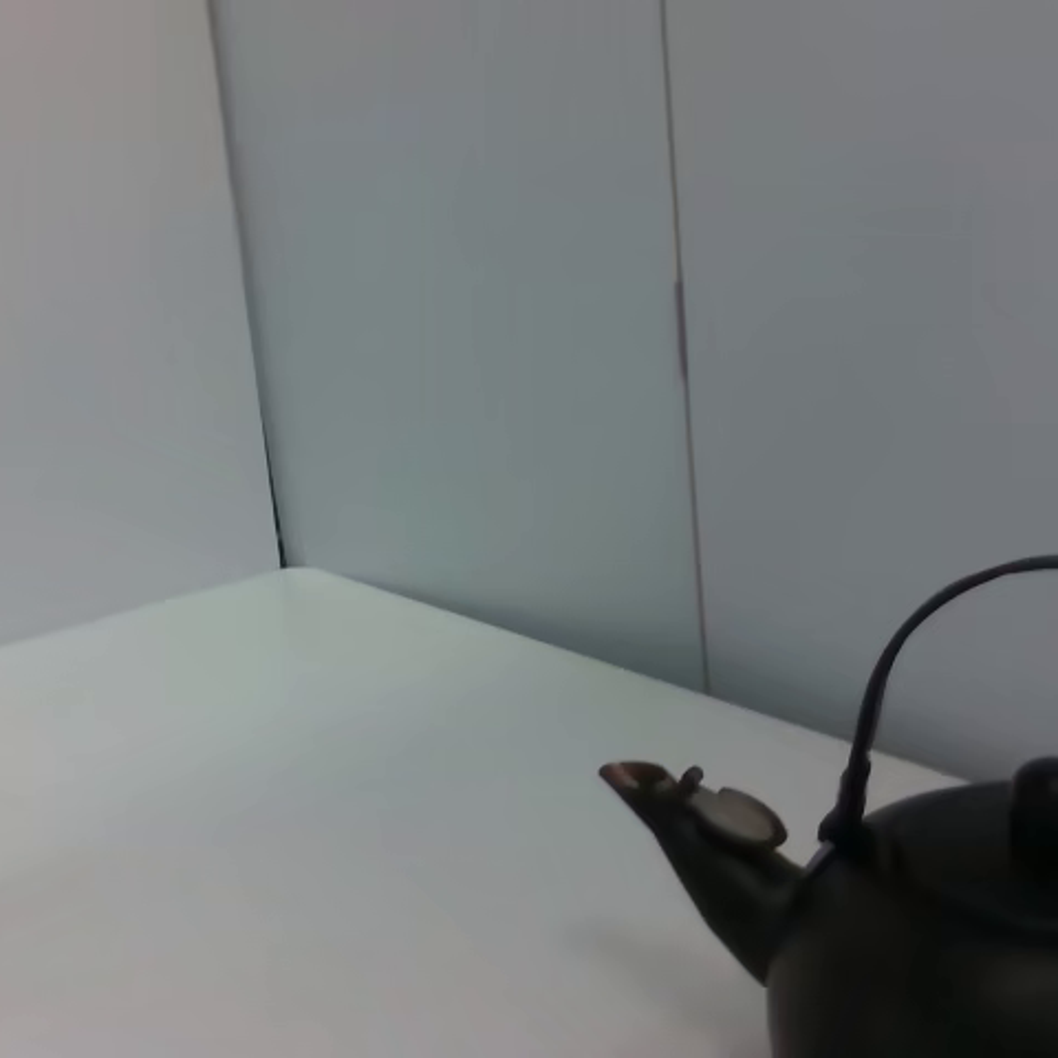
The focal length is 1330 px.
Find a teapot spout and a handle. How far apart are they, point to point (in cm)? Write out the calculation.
Teapot spout: at (717, 847), depth: about 35.0 cm
Handle: at (840, 827), depth: about 33.3 cm
Offset in the image plane: about 2.8 cm
Depth offset = 35.0 - 33.3 = 1.7 cm
Straight-line distance = sqrt(offset in the image plane^2 + depth offset^2) = sqrt(2.8^2 + 1.7^2) = 3.3 cm
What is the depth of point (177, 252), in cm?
92.1
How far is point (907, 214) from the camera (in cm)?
53.2
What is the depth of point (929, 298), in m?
0.532
